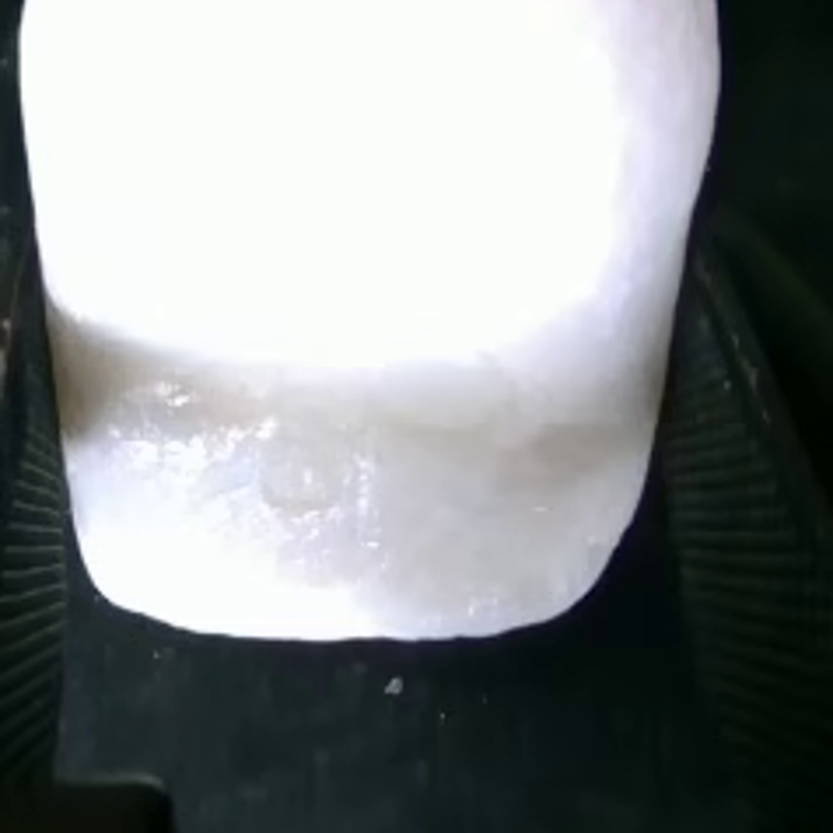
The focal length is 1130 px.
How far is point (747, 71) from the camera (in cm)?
11.2
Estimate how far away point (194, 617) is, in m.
0.123
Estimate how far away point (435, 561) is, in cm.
11.8
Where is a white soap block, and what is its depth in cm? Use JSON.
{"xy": [369, 29], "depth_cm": 9.4}
